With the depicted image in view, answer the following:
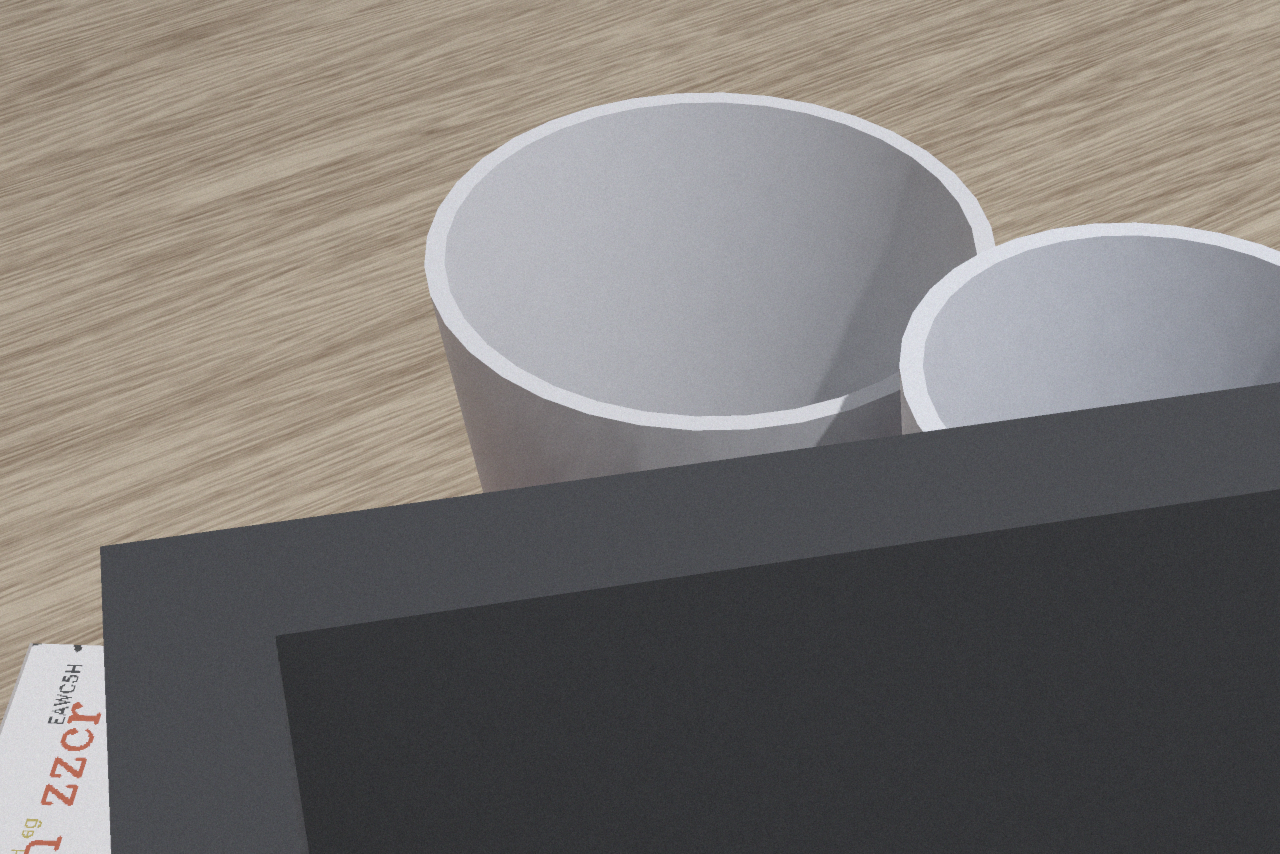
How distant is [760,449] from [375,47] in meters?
1.630

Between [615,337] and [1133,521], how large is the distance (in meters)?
0.218

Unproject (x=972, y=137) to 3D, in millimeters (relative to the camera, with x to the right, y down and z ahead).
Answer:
(252, -219, 1804)

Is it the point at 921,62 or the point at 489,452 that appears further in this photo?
the point at 921,62

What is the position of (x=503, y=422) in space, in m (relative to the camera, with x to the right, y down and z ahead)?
(-0.020, -0.001, 0.345)

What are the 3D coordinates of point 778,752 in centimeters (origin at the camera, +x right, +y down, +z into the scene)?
(1.2, 2.8, 20.6)

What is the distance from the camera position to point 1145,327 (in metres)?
0.334

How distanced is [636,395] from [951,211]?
0.073 m

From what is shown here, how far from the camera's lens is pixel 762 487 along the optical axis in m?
0.198

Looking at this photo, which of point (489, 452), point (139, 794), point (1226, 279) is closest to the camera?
point (139, 794)

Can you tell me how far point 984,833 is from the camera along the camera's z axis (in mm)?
219

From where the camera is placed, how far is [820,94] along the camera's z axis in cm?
185.2

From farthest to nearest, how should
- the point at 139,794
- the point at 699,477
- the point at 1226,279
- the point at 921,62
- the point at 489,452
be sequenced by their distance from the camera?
the point at 921,62 → the point at 489,452 → the point at 1226,279 → the point at 699,477 → the point at 139,794

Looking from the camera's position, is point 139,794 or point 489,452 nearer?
point 139,794

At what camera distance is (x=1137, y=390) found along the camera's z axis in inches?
13.40

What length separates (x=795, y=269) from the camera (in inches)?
15.81

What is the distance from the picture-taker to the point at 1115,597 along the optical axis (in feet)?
0.661

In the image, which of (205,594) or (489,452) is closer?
(205,594)

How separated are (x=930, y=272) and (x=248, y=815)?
8.89 inches

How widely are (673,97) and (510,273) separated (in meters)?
0.040

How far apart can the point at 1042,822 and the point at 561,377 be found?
197 mm

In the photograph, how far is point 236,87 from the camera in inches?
73.62

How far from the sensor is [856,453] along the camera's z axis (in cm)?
20.1
